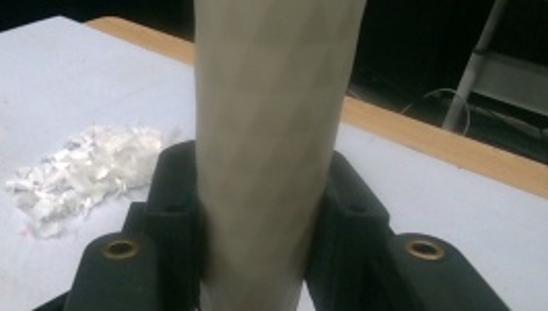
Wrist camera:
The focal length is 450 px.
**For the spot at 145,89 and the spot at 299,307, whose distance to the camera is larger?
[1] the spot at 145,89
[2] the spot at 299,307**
[1] the spot at 145,89

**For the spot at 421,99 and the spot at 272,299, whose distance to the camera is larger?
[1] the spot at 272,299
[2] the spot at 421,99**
[2] the spot at 421,99

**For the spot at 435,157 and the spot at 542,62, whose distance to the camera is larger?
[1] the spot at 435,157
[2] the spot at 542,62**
[2] the spot at 542,62

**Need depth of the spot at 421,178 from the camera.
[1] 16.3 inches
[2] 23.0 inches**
[1] 16.3 inches

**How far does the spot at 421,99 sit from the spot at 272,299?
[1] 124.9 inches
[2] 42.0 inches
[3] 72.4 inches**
[3] 72.4 inches

